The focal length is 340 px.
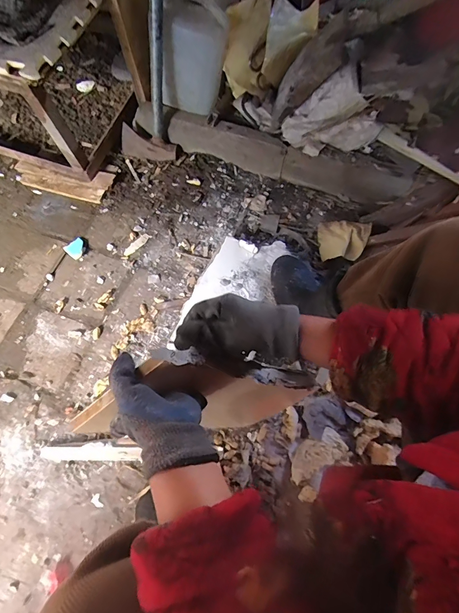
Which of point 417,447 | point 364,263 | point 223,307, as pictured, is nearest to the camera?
point 417,447

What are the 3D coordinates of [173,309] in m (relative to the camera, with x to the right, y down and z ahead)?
(-0.145, 0.007, 0.879)

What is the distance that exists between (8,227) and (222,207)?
2.068 feet

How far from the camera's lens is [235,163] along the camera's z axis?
107.1 centimetres

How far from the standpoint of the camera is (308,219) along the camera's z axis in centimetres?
102.6

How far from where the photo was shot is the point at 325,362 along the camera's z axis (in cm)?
40.6

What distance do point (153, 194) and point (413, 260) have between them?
0.796 m

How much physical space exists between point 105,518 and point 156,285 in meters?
0.540

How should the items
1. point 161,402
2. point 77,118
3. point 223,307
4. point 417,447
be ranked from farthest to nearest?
point 77,118 → point 223,307 → point 161,402 → point 417,447

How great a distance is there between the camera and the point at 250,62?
0.952m

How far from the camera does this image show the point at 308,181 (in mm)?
1052

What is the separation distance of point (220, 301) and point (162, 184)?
767 millimetres

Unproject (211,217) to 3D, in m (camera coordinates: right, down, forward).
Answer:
(-0.053, -0.262, 1.005)

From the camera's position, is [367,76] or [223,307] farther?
[367,76]

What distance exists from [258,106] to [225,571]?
1.099 m

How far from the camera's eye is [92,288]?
2.987 ft

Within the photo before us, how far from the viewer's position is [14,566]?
2.094ft

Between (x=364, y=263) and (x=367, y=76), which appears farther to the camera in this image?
(x=367, y=76)

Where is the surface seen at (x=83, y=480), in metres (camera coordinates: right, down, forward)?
(-0.306, 0.365, 0.711)

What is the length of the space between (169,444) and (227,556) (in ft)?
0.331

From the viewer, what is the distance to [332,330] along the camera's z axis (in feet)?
1.316

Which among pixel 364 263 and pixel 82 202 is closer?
pixel 364 263

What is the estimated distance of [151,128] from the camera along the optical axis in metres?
1.047
